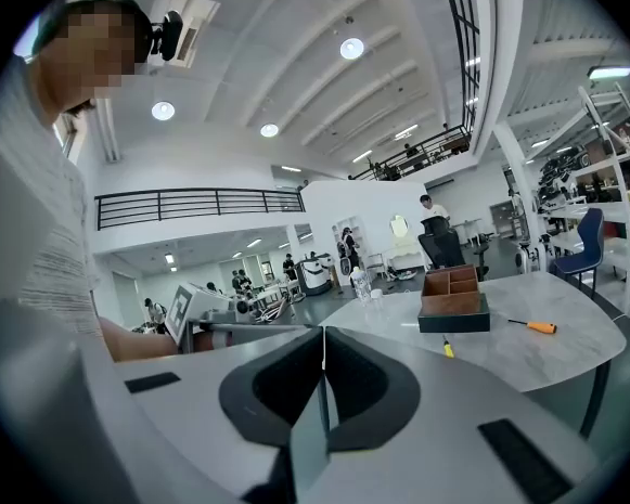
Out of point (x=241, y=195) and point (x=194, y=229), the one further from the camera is point (x=241, y=195).
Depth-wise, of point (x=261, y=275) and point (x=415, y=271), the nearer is point (x=415, y=271).
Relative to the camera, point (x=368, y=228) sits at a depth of 4.38 m.
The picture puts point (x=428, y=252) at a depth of 1.62 m.
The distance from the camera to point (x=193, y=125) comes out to 3.61 m.
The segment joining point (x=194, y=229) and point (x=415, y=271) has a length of 5.43 m.
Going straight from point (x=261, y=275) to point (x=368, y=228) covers 4.11 m.
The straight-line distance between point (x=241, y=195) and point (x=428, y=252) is 4.76 m.
